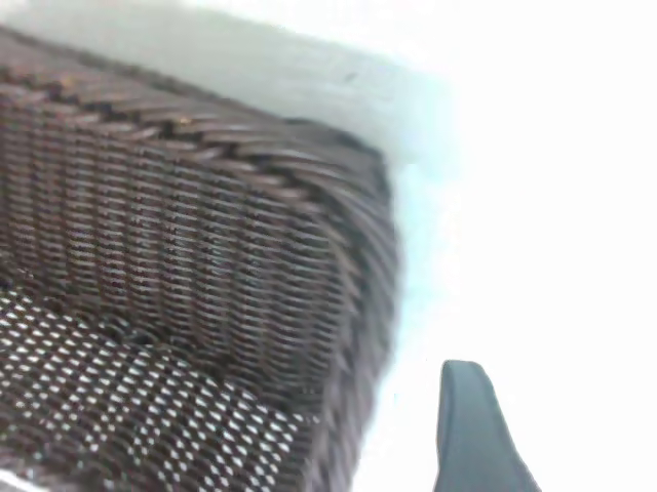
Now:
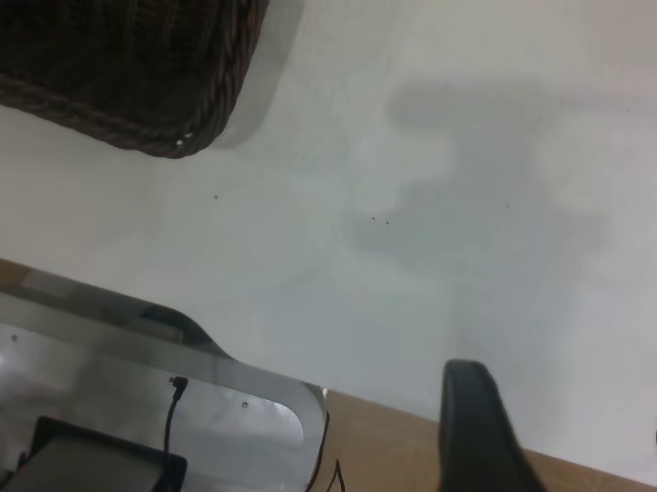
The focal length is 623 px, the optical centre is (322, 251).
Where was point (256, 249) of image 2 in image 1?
out of view
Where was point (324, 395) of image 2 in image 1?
out of view
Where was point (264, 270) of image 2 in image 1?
out of view
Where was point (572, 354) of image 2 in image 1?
out of view
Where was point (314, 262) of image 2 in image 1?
out of view
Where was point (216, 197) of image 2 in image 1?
out of view
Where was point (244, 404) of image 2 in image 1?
out of view
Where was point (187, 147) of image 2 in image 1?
out of view
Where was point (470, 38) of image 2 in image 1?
out of view
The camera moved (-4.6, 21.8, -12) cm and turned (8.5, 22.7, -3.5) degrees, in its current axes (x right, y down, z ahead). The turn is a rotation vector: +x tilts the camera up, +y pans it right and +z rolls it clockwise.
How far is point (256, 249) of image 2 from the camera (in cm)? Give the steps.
In image 1: out of view, so can't triangulate
Estimated depth ≈ 42.7 cm
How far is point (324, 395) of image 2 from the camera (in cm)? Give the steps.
In image 1: out of view, so can't triangulate
Estimated depth ≈ 84.7 cm
